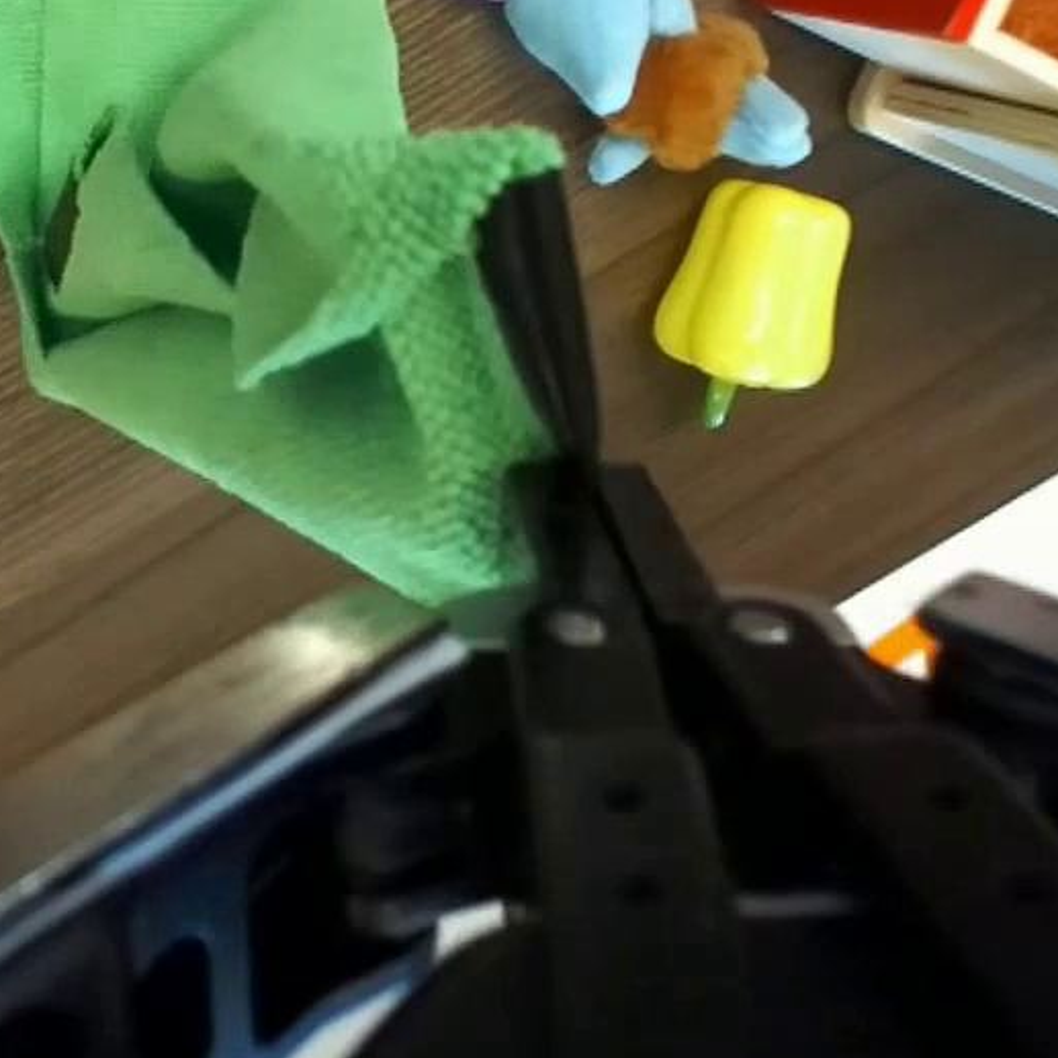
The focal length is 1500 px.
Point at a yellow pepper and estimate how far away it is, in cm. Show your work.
Position in the image: (750, 303)
Opposite edges: (732, 399), (771, 184)
Size in pixels = sqrt((771 - 732)^2 + (399 - 184)^2) = 219 px
Actual size ≈ 6.1 cm
Depth = focal length * actual size / size in pixels = 1500 * 6.1 / 219 = 41.8 cm
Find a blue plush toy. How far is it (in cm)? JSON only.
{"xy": [659, 62], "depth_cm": 39.1}
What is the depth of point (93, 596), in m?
0.43
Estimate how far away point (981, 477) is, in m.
0.51
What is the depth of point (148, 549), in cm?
42.9
